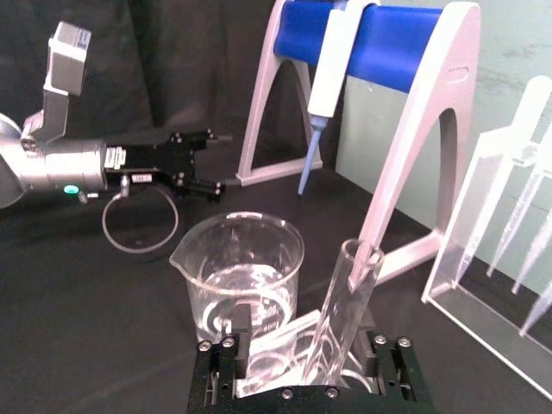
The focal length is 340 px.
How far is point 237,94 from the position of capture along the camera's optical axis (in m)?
0.857

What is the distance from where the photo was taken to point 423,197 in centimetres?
83.6

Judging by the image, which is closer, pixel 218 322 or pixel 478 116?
pixel 218 322

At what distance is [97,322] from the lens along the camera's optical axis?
33.8 cm

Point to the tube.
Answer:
(345, 305)

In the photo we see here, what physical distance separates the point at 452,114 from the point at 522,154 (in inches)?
3.14

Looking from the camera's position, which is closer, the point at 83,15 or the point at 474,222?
the point at 474,222

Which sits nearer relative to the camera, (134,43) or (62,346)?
(62,346)

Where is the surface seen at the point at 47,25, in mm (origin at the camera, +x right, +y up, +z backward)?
(-411, 329, -607)

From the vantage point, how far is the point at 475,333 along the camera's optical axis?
32.8cm

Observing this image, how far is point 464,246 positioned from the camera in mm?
321

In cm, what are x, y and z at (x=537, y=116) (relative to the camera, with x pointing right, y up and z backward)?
(19.3, 6.7, -24.7)

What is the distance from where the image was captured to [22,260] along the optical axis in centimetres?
40.9

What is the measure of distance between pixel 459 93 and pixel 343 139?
2.370 ft

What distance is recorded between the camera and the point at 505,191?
0.656 metres

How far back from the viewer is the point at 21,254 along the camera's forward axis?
417mm

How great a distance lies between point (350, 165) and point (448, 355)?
76.8cm

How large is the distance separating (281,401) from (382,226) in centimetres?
26.0
